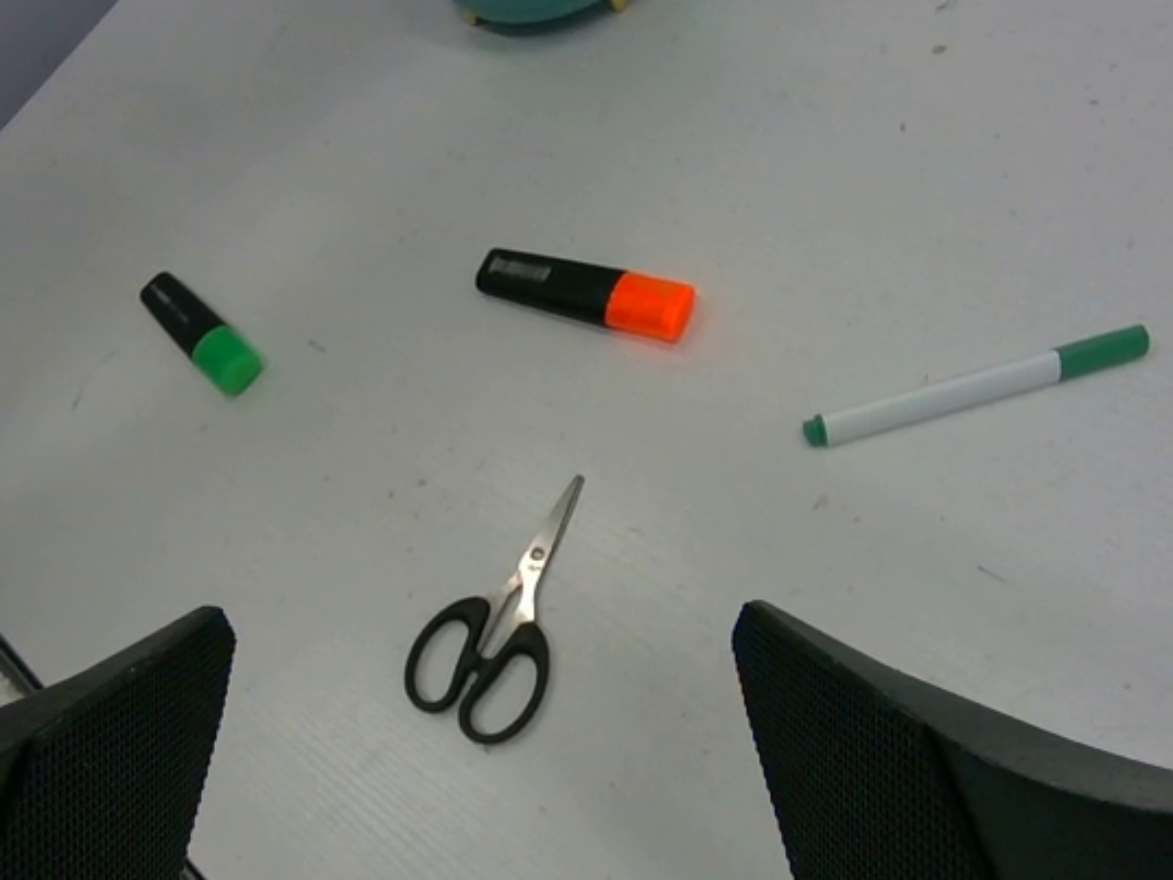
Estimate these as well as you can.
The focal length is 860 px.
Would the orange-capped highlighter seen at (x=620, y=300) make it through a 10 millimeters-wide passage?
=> Nope.
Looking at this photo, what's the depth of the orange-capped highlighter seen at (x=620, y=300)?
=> Approx. 377 millimeters.
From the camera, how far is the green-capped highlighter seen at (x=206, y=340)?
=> Approx. 450 millimeters.
